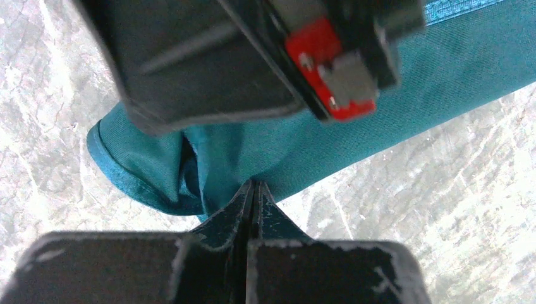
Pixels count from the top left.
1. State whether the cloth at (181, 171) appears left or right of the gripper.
left
